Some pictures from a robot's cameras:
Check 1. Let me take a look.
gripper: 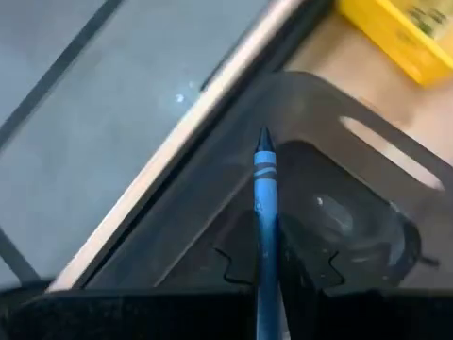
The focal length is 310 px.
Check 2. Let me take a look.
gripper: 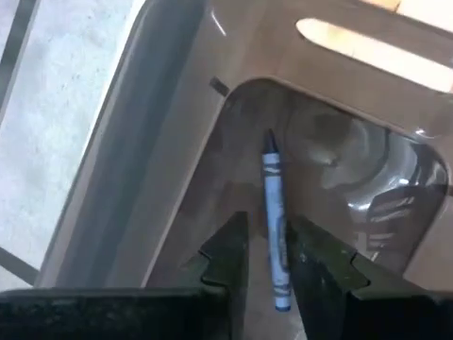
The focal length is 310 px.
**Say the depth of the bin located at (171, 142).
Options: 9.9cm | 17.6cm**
17.6cm

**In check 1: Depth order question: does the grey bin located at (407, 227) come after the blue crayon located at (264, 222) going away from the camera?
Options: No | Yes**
Yes

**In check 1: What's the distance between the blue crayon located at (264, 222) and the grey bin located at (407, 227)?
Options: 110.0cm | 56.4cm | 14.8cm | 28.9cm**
14.8cm

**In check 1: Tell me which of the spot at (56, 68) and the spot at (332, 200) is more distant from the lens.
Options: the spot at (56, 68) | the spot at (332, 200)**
the spot at (56, 68)

